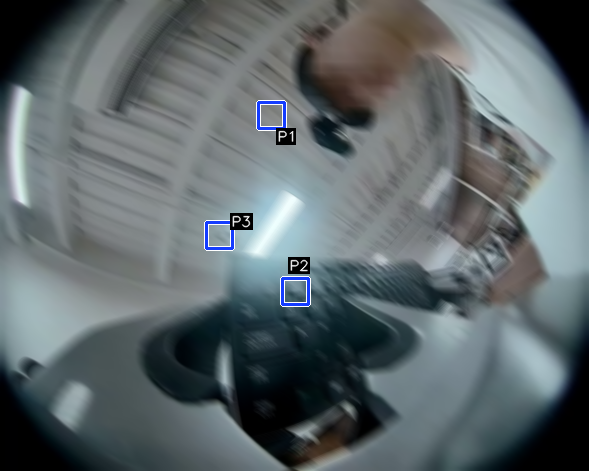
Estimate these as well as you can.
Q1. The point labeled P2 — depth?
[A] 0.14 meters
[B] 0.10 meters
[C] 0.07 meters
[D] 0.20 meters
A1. [B] 0.10 meters

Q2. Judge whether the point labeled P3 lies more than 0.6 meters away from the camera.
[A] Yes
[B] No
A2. [A] Yes

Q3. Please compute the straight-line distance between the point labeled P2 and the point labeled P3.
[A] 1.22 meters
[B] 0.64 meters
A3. [A] 1.22 meters

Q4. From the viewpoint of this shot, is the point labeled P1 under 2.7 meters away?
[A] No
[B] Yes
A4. [B] Yes

